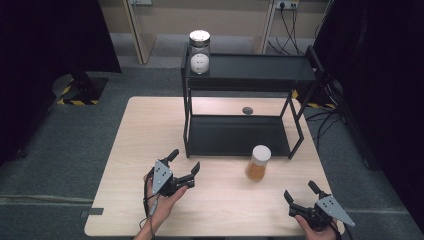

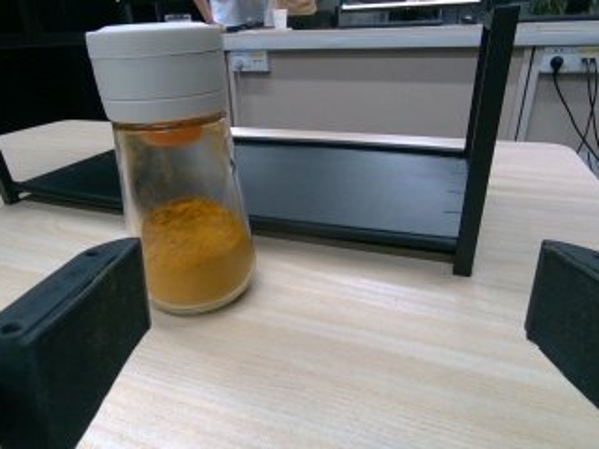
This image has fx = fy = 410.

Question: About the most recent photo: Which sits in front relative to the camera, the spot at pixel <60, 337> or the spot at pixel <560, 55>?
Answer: spot at pixel <60, 337>

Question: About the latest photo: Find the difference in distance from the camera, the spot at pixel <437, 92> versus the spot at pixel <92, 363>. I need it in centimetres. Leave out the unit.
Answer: 140.4

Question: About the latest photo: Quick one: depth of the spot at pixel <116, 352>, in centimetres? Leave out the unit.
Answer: 8.0

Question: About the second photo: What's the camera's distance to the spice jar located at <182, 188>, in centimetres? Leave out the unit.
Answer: 23.1

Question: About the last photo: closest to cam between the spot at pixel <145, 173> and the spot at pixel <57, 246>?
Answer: spot at pixel <145, 173>

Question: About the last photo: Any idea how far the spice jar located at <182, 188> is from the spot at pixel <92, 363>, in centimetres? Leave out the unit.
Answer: 17.0

